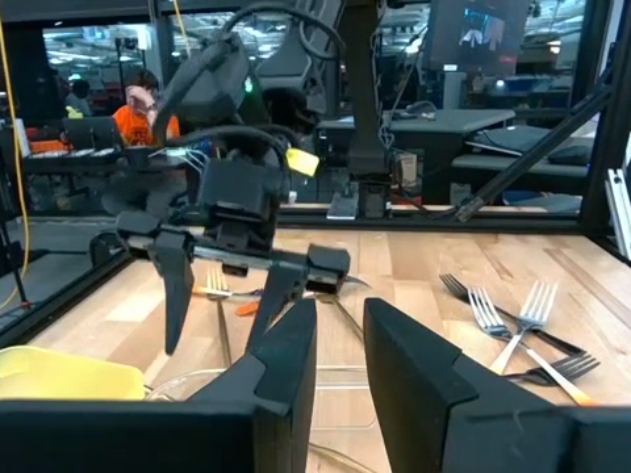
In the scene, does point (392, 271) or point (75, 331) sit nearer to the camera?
point (75, 331)

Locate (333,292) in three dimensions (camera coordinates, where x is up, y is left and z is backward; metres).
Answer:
(-0.047, -0.014, -0.357)

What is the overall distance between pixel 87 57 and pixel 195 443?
434.5 cm

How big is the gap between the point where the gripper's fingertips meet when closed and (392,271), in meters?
0.492

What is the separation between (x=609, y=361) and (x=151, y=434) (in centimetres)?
46.9

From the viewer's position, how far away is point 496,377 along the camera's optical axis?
67 mm

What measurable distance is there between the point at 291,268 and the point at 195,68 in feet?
0.526

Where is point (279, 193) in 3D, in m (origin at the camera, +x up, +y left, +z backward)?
(0.029, 0.025, -0.290)

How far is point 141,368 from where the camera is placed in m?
0.387

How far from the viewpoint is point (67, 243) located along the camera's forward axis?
11.144 feet

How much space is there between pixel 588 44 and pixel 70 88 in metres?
4.374

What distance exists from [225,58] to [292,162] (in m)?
0.091

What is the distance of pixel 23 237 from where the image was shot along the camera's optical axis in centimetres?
323.2

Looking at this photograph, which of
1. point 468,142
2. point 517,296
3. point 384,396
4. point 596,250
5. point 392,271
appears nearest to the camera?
point 384,396

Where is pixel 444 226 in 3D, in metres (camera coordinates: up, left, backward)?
(0.017, -0.223, -0.744)

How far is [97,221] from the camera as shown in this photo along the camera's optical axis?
3.955 m

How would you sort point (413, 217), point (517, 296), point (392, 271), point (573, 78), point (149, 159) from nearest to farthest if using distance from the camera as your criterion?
point (517, 296), point (392, 271), point (413, 217), point (149, 159), point (573, 78)

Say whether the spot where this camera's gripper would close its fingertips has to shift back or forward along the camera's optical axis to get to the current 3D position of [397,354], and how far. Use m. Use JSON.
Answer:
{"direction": "back", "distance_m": 0.032}

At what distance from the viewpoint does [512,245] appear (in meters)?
0.680

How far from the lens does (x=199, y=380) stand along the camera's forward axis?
14.59 inches

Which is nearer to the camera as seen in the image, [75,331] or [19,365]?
[19,365]

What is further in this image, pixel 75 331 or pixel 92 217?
pixel 92 217

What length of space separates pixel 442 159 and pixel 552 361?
76.9 centimetres

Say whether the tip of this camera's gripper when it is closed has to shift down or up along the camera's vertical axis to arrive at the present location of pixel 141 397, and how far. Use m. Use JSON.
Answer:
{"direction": "down", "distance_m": 0.082}

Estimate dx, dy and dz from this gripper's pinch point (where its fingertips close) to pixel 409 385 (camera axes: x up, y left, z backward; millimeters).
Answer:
(-5, -11, 36)

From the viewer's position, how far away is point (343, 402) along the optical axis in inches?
13.55

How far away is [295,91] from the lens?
37.7cm
